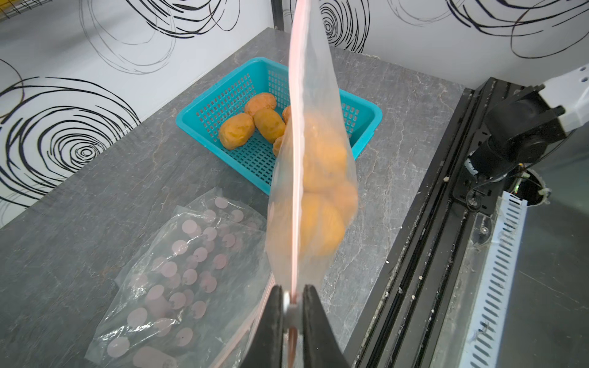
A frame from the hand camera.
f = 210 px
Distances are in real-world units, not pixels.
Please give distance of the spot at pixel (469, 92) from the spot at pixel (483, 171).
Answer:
approx. 28.1 centimeters
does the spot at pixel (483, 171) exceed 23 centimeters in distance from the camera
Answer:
yes
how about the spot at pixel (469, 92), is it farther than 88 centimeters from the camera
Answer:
no
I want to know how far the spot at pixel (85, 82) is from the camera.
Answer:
approx. 46.9 centimeters
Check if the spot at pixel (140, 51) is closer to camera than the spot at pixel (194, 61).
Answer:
yes
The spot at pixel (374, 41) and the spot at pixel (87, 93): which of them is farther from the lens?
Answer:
the spot at pixel (374, 41)
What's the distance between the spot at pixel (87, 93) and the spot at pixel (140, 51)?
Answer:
approx. 15.5 centimeters
